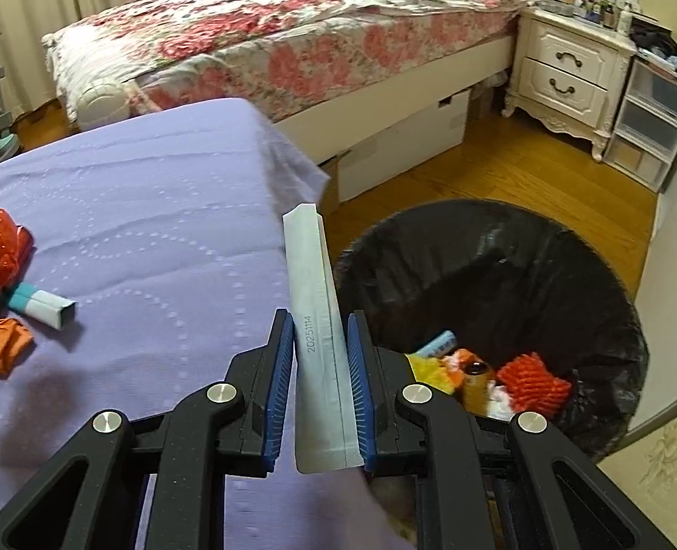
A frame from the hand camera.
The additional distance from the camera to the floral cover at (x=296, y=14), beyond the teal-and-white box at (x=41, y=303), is 49.5 cm.
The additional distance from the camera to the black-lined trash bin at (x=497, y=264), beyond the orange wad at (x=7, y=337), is 19.3 cm.
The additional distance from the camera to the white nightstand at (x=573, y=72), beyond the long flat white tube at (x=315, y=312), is 106.4 cm.
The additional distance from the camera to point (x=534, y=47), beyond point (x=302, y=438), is 114.0 cm.
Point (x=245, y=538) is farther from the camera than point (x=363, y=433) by 3.7 cm.
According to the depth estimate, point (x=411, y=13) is 82.6 cm from the camera.
